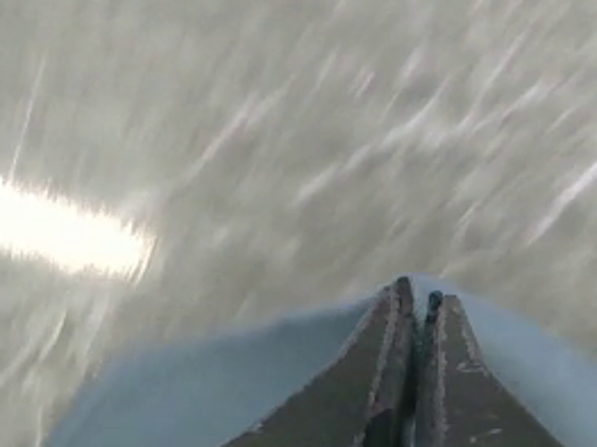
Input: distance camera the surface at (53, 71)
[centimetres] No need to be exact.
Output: 41cm
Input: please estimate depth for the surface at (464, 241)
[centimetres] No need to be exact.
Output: 44cm
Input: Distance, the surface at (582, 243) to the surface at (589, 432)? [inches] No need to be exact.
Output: 4in
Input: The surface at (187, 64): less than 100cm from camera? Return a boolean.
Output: true
